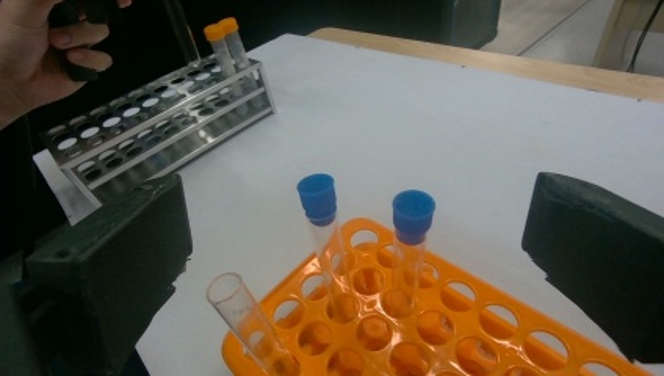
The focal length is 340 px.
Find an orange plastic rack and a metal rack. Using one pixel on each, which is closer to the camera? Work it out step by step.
Orange plastic rack: at (472, 332), depth ~ 16.9 cm
Metal rack: at (118, 146), depth ~ 35.9 cm
Compare the depths: 16.9 < 35.9
Answer: orange plastic rack
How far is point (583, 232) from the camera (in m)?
0.07
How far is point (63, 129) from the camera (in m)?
0.38
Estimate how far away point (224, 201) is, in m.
0.35
